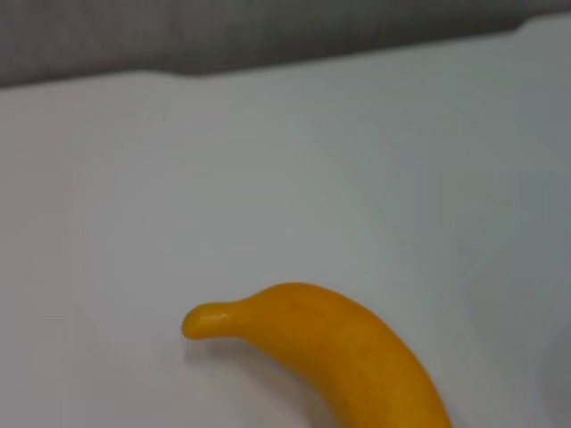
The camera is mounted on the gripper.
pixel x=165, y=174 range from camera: 14.3 inches
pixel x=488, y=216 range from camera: 13.3 inches
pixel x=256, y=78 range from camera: 17.4 inches
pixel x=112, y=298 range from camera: 11.7 inches
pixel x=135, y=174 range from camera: 14.3 inches
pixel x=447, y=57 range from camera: 18.2 inches
